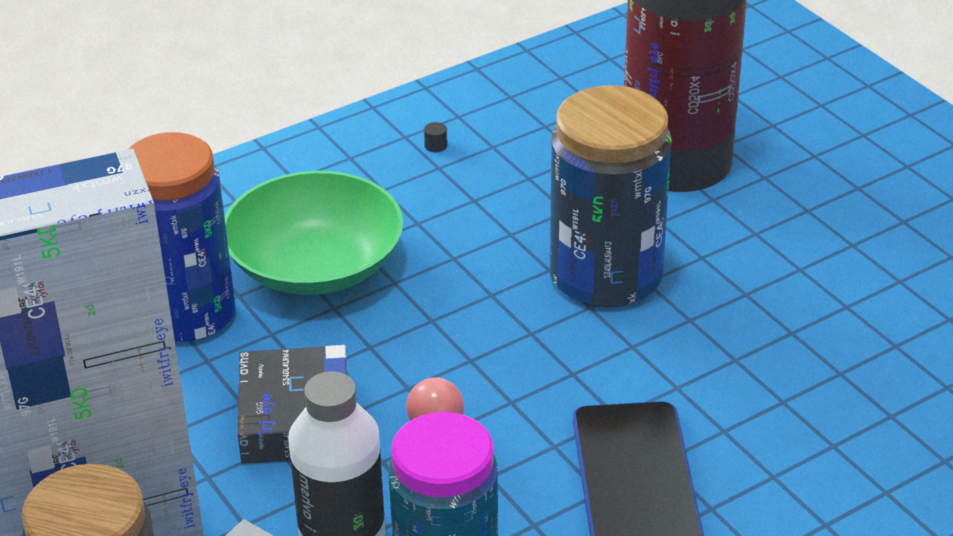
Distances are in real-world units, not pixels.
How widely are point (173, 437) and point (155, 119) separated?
1.949 metres

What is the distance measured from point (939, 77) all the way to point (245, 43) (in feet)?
3.743

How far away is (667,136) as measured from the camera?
1.322 m

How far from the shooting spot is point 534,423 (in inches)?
50.57

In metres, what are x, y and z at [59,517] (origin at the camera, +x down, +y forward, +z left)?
(0.133, 1.023, 0.222)

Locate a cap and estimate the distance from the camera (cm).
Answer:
(435,137), 151.6 cm

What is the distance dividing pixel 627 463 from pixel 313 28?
2091 mm

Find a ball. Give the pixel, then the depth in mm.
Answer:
[434,398], 1252 mm

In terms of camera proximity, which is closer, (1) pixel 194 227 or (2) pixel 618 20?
(1) pixel 194 227

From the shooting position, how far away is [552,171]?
4.384ft

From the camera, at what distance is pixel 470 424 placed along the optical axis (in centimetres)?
112.4

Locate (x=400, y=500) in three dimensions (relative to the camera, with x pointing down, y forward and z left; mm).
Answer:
(135, 1112, 44)

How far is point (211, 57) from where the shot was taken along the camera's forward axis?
3.166 m

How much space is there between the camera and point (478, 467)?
43.21 inches

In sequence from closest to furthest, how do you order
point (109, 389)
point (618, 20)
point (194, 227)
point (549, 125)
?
point (109, 389) → point (194, 227) → point (549, 125) → point (618, 20)

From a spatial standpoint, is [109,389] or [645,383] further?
[645,383]

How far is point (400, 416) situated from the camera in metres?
1.291

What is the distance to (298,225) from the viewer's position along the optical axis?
4.737 ft

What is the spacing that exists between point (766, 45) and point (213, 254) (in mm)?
570
